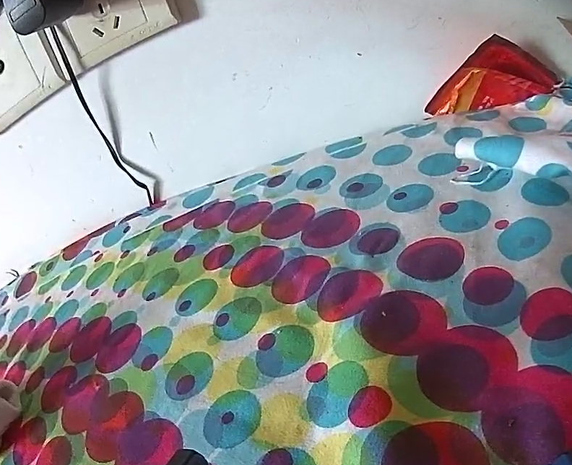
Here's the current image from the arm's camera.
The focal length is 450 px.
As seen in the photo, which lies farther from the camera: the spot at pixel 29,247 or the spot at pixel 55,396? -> The spot at pixel 29,247.
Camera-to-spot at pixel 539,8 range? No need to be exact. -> Approximately 24 cm.
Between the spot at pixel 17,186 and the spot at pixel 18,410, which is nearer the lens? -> The spot at pixel 18,410.
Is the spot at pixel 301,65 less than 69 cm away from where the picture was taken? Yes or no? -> Yes.
